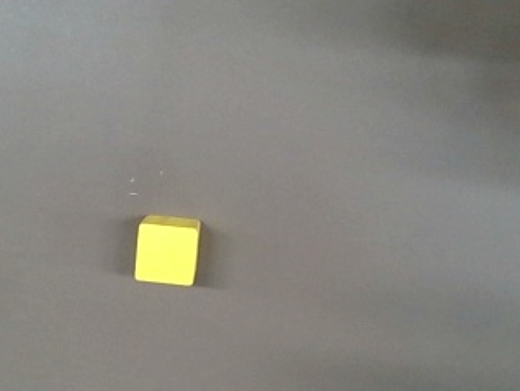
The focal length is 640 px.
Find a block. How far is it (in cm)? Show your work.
Location: (169, 249)
Edges: (164, 283), (171, 216)
Size in the image = √((171 − 164)² + (283 − 216)²) = 67 px
Physical size ≈ 5.7 cm
Depth = focal length × physical size / size in the image = 640 × 5.7 / 67 = 54.4 cm
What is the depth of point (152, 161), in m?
0.57
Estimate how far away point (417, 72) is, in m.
0.54
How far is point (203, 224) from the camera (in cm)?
57.6
